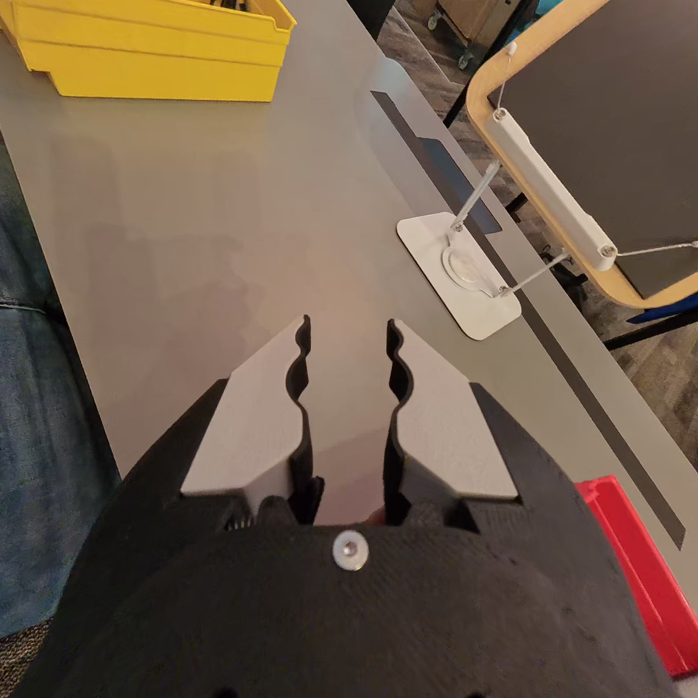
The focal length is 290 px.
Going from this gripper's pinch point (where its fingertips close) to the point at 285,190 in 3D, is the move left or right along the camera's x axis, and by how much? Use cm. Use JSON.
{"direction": "left", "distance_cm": 8.7}

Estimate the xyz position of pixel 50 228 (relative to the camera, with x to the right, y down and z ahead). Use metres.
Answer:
(-0.267, -0.107, 0.262)

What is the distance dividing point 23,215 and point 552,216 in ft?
1.83

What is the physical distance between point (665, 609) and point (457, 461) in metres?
0.37

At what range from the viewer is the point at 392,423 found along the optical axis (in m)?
0.08

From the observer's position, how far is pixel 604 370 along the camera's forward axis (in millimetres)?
541

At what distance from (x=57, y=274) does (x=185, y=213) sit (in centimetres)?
13.2

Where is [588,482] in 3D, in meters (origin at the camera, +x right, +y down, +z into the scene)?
(0.223, 0.125, 0.272)

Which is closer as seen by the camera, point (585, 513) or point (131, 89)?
point (585, 513)

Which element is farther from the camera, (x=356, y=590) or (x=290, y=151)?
(x=290, y=151)

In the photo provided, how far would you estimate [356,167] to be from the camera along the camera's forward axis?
486 millimetres

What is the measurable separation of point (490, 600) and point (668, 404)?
298.0cm

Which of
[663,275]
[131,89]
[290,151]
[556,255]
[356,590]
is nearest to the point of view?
[356,590]

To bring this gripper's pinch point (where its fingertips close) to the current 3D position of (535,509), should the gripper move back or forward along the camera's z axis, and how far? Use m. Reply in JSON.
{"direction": "back", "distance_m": 0.093}

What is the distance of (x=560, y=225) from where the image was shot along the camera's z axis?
0.32 meters

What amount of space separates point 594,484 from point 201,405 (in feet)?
1.13

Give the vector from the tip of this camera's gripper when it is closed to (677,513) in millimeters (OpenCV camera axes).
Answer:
(514, 273, 306)

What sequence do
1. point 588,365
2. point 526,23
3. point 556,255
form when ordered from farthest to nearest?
point 526,23
point 556,255
point 588,365

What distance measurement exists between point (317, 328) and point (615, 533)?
35.5cm

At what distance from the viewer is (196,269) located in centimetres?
30.3

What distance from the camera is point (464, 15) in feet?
9.06

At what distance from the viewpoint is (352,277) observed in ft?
1.26

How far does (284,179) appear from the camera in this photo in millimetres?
405

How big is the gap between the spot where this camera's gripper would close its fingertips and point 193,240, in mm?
254

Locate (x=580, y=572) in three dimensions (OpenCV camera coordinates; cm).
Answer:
(4.0, 3.9, 5.1)

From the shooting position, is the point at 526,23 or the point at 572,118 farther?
the point at 526,23

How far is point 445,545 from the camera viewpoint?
1.98 inches
